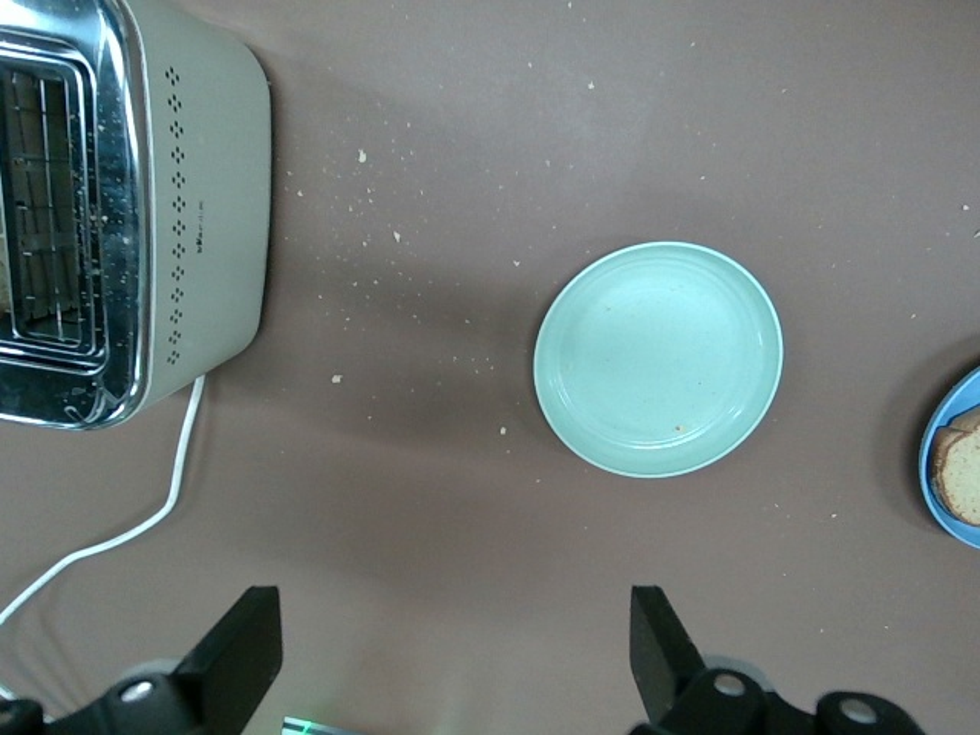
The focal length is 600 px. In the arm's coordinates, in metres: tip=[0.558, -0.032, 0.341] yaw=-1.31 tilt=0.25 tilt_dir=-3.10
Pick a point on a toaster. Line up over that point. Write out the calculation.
Toaster: pixel (138, 129)
Going straight down, the gripper lands at: (505, 311)
Offset right in the picture ≈ -0.173 m
Offset up in the picture ≈ 0.136 m
Picture right, in the arm's axes = (cos(yaw), sin(yaw)) = (cos(-1.31), sin(-1.31)) = (0.258, -0.966)
Picture up, in the arm's axes = (-sin(yaw), cos(yaw)) = (0.966, 0.258)
Move = offset right × picture right + offset up × picture up = -0.173 × (0.258, -0.966) + 0.136 × (0.966, 0.258) = (0.087, 0.202) m
New position = tip + move = (0.558, -0.032) + (0.087, 0.202) = (0.645, 0.170) m
Length of the move = √(0.087² + 0.202²) = 0.220 m
Lined up to begin with (within 0.02 m)? 0.220 ≥ 0.02, so no
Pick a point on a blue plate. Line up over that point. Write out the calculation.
Blue plate: pixel (659, 352)
Going straight down, the gripper lands at: (505, 311)
Offset right in the picture ≈ 0.127 m
Offset up in the picture ≈ -0.035 m
Picture right, in the arm's axes = (cos(yaw), sin(yaw)) = (cos(-1.31), sin(-1.31)) = (0.258, -0.966)
Picture up, in the arm's axes = (-sin(yaw), cos(yaw)) = (0.966, 0.258)
Move = offset right × picture right + offset up × picture up = 0.127 × (0.258, -0.966) + (-0.035) × (0.966, 0.258) = (-0.001, -0.132) m
New position = tip + move = (0.558, -0.032) + (-0.001, -0.132) = (0.557, -0.164) m
Length of the move = √((-0.001)² + (-0.132)²) = 0.132 m
Lined up to begin with (within 0.02 m)? 0.132 ≥ 0.02, so no
